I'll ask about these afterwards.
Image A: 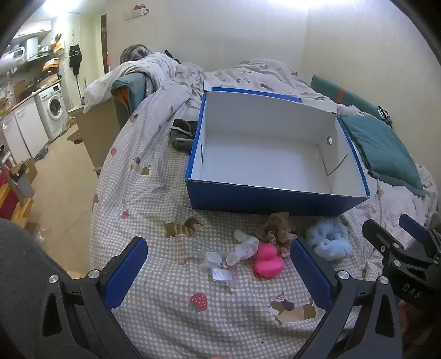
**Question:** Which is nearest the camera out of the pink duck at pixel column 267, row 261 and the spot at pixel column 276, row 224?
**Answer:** The pink duck at pixel column 267, row 261 is nearer.

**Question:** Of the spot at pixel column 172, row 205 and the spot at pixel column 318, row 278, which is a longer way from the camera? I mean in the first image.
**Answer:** The spot at pixel column 172, row 205.

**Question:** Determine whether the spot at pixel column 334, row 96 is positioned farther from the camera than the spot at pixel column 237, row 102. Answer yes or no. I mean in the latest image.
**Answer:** Yes.

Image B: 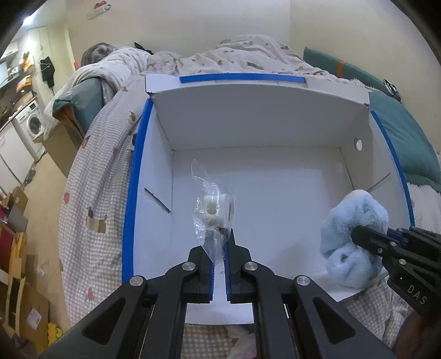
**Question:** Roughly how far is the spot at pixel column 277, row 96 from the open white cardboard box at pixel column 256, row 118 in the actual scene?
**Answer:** It's about 5 centimeters.

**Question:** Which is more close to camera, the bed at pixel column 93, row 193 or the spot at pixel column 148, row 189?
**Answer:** It's the spot at pixel column 148, row 189.

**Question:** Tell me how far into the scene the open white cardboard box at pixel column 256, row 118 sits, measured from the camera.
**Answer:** Depth: 22 centimeters.

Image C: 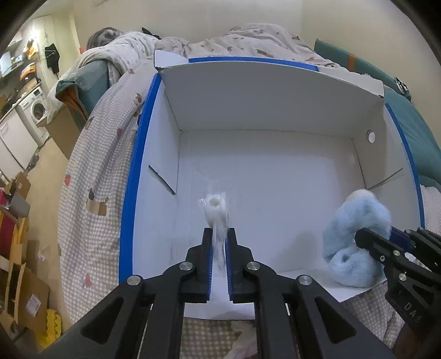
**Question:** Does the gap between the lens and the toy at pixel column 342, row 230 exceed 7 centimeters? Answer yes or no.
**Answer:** Yes.

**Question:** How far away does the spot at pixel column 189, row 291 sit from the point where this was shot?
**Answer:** 6 centimeters or so.

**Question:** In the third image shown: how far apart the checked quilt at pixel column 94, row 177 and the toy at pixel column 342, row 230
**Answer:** About 38 centimeters.

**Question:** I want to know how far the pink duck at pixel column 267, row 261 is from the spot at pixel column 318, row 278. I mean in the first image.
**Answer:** Straight line: 17 centimeters.

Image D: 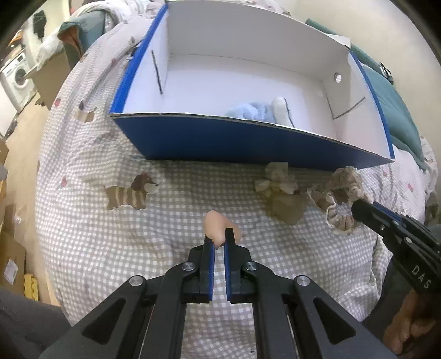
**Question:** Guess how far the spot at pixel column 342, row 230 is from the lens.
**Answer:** It's about 13 centimeters away.

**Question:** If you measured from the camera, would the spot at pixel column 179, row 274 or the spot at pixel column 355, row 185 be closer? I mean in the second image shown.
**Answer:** The nearer one is the spot at pixel column 179, row 274.

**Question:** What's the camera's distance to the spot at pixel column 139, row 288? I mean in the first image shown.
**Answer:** Depth: 19 centimeters.

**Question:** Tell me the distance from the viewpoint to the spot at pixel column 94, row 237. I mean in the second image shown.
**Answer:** Approximately 23 centimeters.

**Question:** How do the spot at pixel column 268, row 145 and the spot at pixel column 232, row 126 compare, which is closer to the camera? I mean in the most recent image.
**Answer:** The spot at pixel column 232, row 126, by the look of it.

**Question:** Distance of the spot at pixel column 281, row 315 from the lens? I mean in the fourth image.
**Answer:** Its depth is about 5 centimeters.

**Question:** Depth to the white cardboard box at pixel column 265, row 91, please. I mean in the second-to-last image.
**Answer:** It's 19 centimeters away.

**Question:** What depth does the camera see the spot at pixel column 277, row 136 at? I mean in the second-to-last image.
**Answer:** Somewhere near 26 centimeters.

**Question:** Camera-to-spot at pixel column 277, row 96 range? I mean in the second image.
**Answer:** It's 18 centimeters away.

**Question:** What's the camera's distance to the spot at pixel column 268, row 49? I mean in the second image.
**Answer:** It's 88 centimeters away.

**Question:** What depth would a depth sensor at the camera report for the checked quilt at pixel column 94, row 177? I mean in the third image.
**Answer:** That's 26 centimeters.

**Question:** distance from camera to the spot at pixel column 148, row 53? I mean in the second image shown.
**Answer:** I'd say 92 centimeters.

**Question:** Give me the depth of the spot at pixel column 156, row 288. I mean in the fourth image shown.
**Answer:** 7 centimeters.

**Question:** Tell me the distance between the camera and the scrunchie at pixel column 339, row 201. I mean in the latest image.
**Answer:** I'd estimate 21 centimeters.

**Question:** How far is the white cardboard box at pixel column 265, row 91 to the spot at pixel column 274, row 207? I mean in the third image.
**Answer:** Somewhere around 15 centimeters.

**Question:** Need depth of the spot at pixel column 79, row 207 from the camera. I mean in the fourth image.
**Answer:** Around 16 centimeters.

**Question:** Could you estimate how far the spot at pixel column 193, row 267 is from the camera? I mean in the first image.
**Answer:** Estimated at 23 centimeters.

